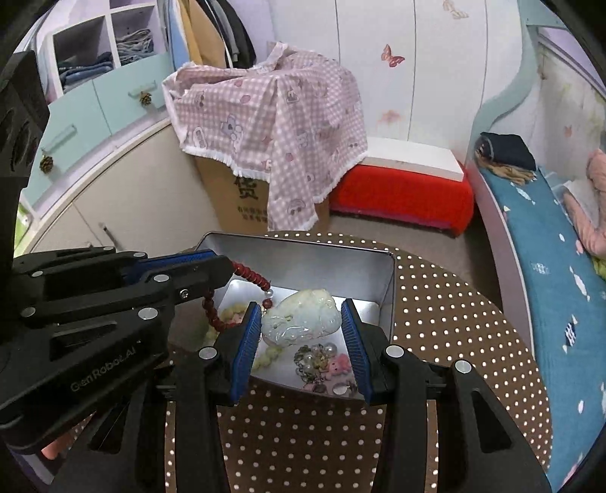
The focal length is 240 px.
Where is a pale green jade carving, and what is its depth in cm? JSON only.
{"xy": [301, 317], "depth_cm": 11.7}
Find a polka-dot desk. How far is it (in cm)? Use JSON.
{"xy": [455, 326], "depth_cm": 16.4}
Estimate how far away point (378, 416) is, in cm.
13.0
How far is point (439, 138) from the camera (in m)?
1.050
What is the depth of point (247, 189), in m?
0.857
